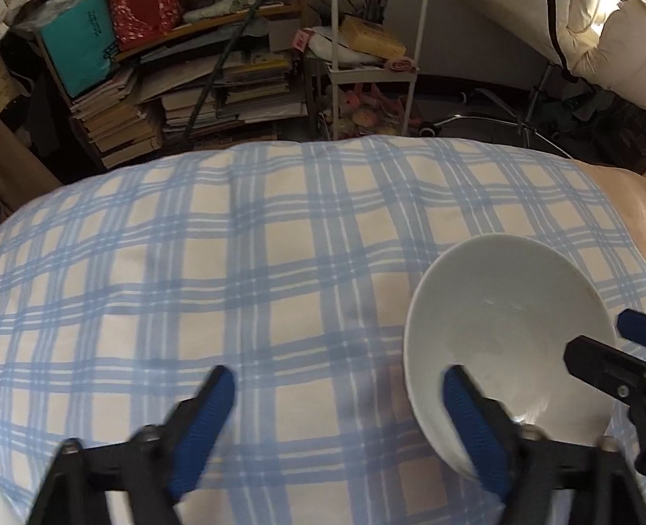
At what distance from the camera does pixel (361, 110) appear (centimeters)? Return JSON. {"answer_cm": 78.5}
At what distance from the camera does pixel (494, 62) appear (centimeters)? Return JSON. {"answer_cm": 90.3}
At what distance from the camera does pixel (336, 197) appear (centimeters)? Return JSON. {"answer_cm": 20.8}
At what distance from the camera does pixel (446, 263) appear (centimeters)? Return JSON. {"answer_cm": 12.3}
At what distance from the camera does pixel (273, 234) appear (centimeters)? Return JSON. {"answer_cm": 19.3}
